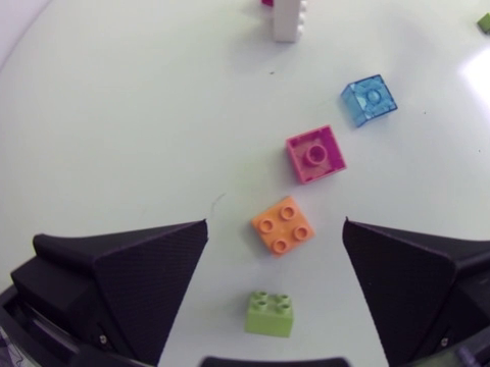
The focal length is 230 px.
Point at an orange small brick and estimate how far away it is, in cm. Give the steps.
Location: (283, 224)
Endpoints: (261, 240), (304, 214)
Size in pixels = √((304 − 261)² + (240 − 214)²) = 50 px
True size ≈ 3.4 cm
Depth = focal length × true size ÷ size in pixels = 230 × 3.4 ÷ 50 = 15.6 cm
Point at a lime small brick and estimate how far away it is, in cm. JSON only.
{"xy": [271, 312], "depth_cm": 13.2}
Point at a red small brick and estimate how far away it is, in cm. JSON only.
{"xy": [315, 154], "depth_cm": 15.3}
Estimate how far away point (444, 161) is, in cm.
16.9
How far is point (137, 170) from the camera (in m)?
0.171
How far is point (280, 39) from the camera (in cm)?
17.6
